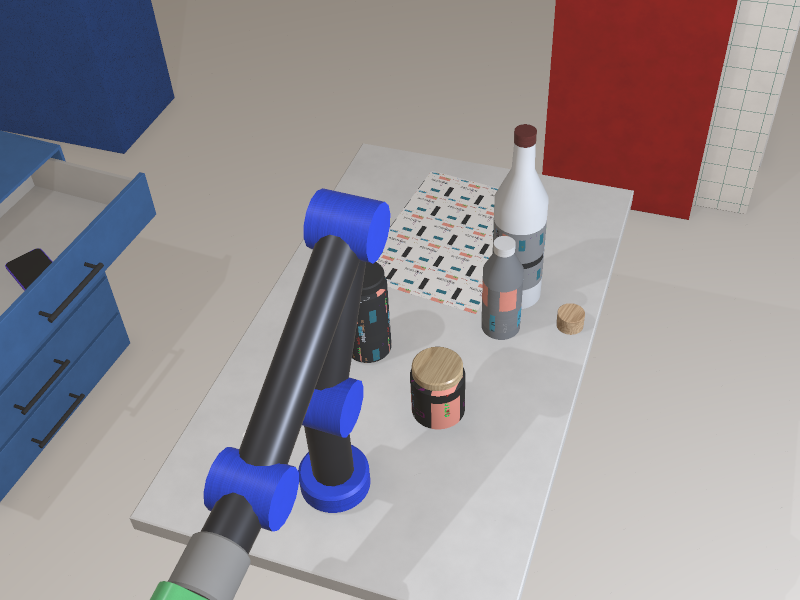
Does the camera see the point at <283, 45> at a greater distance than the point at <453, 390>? yes
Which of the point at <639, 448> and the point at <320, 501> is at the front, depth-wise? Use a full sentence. Comparing the point at <639, 448> with the point at <320, 501>, the nearer to the camera is the point at <320, 501>.
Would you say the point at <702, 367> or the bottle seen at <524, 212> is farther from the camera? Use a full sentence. Depth comparison of the point at <702, 367> and the bottle seen at <524, 212>: the farther is the point at <702, 367>.
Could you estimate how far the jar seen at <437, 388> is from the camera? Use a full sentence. The estimated depth of the jar seen at <437, 388> from the camera is 1.25 m.
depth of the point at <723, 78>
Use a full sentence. The z-distance from the camera to the point at <723, 78> is 2.42 m.
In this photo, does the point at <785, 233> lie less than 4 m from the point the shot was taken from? yes
